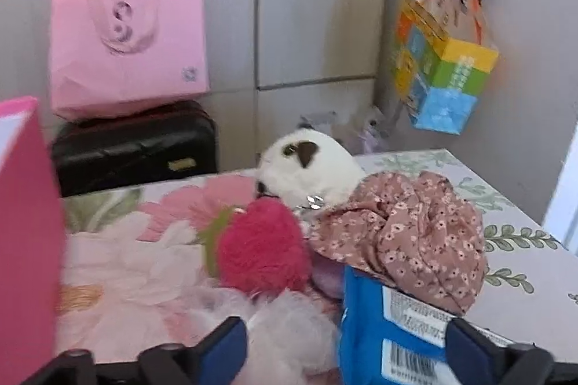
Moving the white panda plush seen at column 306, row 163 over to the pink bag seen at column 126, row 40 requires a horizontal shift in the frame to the left.
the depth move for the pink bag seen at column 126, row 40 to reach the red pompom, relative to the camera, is closer
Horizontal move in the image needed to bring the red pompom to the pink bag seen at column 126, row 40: left.
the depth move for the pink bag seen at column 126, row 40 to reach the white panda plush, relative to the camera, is closer
